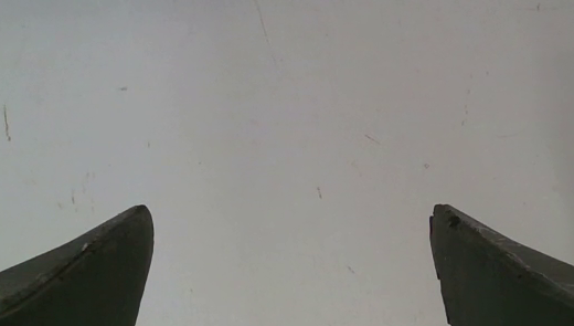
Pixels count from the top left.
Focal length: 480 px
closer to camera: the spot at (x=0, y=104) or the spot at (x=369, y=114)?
The spot at (x=0, y=104) is nearer the lens.
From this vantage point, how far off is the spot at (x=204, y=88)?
Estimated at 38.1 centimeters.
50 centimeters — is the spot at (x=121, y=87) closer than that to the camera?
yes
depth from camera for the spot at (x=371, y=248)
Roughly 40.8 centimeters.
